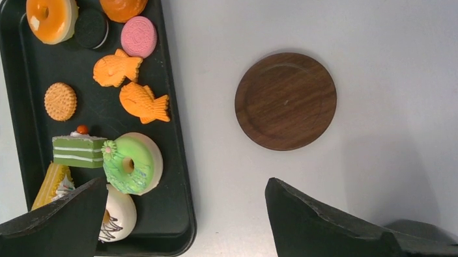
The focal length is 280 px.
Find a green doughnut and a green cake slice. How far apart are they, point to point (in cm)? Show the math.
Green doughnut: pixel (132, 157), depth ≈ 30.0 cm
Green cake slice: pixel (76, 150), depth ≈ 32.9 cm
Offset across the image ≈ 7.2 cm
Depth offset = 32.9 − 30.0 = 2.9 cm
Total distance = √(offset across the image² + depth offset²) = √(7.2² + 2.9²) = 7.8 cm
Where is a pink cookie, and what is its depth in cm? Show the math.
Pixel: (139, 30)
Edges: (139, 16), (139, 56)
Size in pixels = 56 − 16 = 40 px
Actual size ≈ 4.3 cm
Depth = focal length × actual size ÷ size in pixels = 280 × 4.3 ÷ 40 = 30.1 cm
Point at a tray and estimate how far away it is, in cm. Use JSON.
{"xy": [40, 64], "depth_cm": 37.6}
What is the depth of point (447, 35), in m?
0.21
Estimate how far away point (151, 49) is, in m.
0.31
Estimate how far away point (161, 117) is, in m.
0.30
